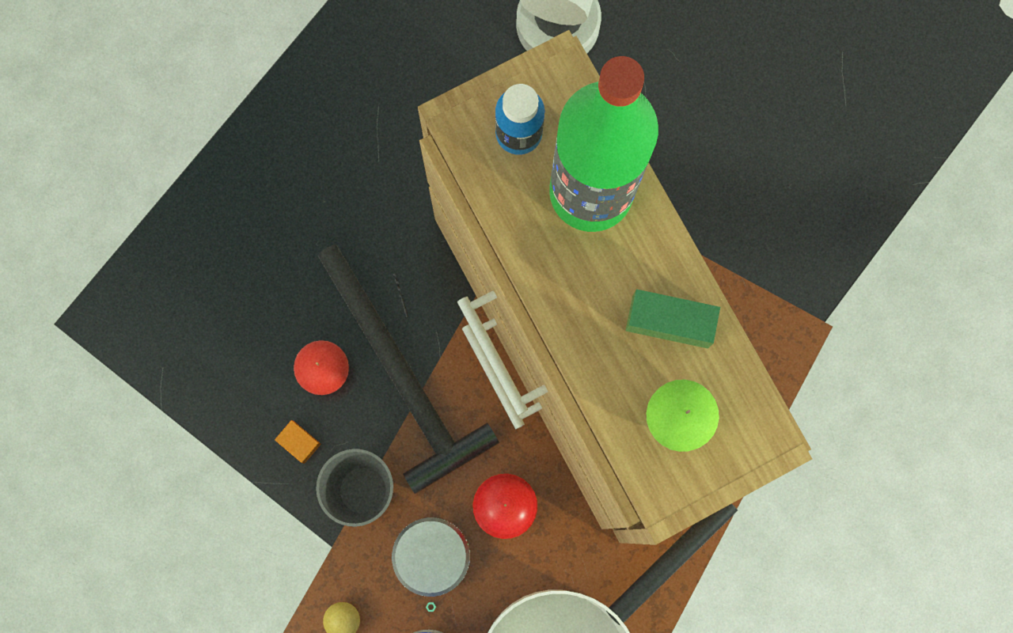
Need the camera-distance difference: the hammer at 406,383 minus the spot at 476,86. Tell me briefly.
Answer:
Approximately 0.28 metres.
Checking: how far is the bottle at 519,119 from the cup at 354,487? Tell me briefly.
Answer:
Looks like 0.55 metres.
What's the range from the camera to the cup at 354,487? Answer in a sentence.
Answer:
The cup at 354,487 sits about 1.50 metres away.
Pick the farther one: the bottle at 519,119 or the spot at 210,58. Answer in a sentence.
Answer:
The spot at 210,58 is the farther one.
